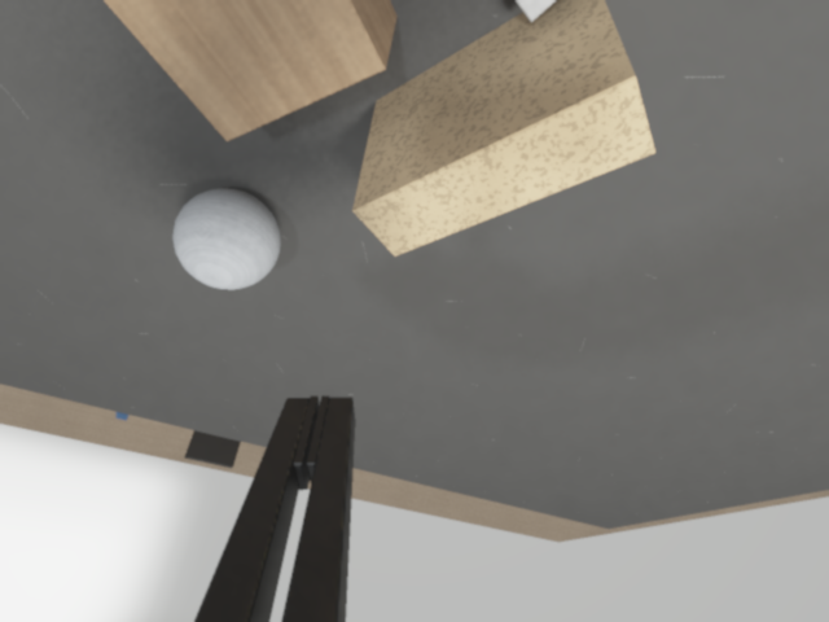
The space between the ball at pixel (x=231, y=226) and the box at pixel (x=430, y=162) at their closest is 10.5 centimeters.
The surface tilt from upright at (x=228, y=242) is 42°.
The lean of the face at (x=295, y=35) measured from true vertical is 90°.
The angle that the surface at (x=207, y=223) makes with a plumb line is 27°.
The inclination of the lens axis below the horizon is 36°.
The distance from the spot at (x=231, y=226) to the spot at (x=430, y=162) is 16.1 centimeters.
